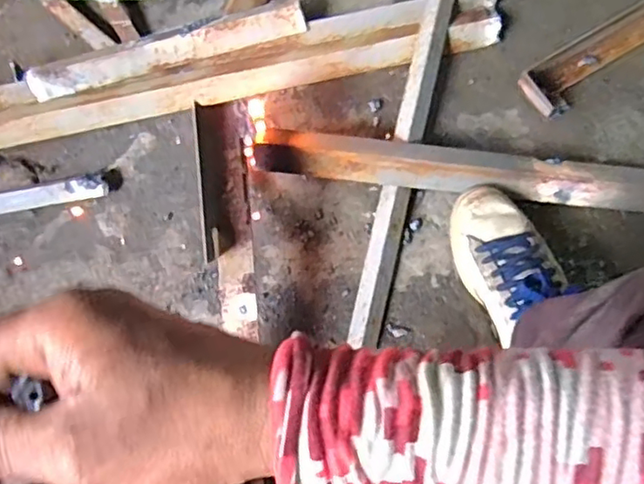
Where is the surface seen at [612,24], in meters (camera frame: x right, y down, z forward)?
(0.393, -0.294, 0.819)

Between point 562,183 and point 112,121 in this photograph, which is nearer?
point 562,183

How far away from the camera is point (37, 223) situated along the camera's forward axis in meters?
0.797

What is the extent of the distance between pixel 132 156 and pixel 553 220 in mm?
542

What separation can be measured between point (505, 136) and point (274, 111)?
0.981 ft

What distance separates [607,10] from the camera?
829 millimetres

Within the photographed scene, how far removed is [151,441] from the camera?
0.198 meters

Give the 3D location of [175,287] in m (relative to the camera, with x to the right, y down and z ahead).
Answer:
(-0.182, 0.055, 0.770)

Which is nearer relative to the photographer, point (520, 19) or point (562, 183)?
point (562, 183)

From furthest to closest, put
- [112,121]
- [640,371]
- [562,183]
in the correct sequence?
[112,121]
[562,183]
[640,371]

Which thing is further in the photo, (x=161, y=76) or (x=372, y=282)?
(x=161, y=76)

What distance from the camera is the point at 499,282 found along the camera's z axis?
67.9cm

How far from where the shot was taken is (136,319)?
215 mm

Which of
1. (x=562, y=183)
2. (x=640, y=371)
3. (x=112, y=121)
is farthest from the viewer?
(x=112, y=121)

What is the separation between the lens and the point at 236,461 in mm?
205

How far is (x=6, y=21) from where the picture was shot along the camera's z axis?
34.31 inches

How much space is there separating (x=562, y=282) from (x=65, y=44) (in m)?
0.719

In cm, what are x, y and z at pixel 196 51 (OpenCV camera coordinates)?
(-16.4, -25.0, 79.5)

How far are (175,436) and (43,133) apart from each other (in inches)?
28.64

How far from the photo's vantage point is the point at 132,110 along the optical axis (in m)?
0.788

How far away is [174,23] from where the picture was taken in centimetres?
84.8

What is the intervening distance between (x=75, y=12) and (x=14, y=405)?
77.4 centimetres

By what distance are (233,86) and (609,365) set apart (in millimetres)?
670
